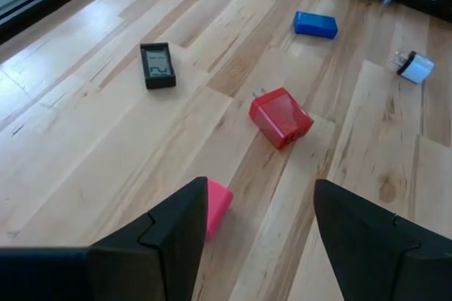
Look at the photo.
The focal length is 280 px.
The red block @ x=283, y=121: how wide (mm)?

about 61 mm

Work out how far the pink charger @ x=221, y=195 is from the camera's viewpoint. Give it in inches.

about 9.4 in

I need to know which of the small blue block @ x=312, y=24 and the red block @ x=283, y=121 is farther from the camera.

the small blue block

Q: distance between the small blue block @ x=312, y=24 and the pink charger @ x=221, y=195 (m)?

about 0.314 m

